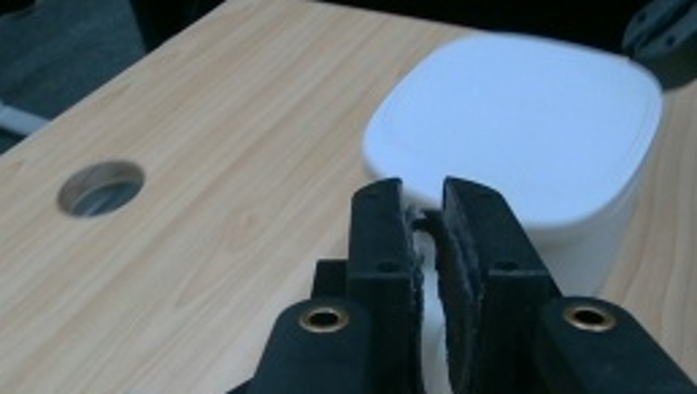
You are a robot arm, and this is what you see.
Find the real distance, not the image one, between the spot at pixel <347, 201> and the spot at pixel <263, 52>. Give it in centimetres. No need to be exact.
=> 18 centimeters
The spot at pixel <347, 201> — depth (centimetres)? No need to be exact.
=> 31 centimeters
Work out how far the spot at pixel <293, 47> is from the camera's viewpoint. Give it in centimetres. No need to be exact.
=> 44 centimeters
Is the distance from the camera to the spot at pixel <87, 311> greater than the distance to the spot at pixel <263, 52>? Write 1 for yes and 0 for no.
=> 0
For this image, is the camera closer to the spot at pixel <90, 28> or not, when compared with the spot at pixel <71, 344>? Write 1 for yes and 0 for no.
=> 0
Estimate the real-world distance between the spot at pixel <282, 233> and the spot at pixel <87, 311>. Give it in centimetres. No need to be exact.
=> 10 centimeters
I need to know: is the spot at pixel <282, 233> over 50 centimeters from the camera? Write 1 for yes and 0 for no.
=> 0
